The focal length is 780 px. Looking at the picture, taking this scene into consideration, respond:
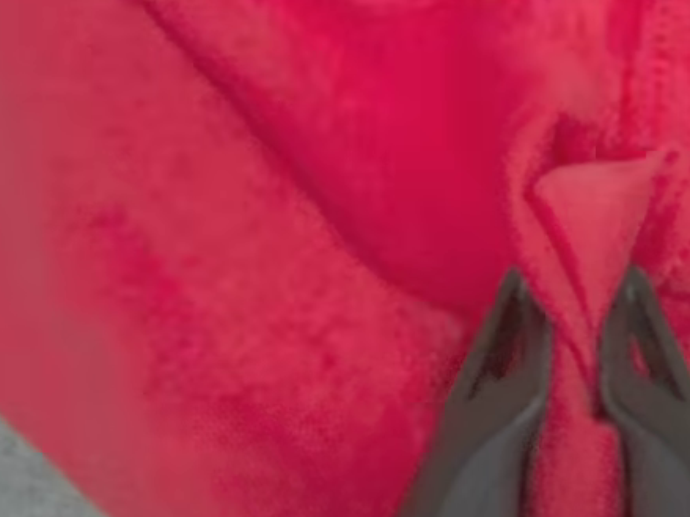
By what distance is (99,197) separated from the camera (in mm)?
149

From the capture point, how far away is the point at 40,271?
5.79 inches

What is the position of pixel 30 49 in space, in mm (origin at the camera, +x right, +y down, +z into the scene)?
(-54, -37, 152)

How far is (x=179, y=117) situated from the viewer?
0.147 meters

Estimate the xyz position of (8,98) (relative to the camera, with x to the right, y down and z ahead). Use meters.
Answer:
(-0.059, -0.029, 0.155)

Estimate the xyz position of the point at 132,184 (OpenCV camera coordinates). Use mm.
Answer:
(-36, -13, 147)

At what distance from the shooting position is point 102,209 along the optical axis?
0.485 feet

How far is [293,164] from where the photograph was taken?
0.459 ft

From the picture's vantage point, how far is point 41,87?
0.152 m

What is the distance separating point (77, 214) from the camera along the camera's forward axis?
0.150 meters

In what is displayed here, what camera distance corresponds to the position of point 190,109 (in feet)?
0.484

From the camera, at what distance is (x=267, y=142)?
14.5 cm
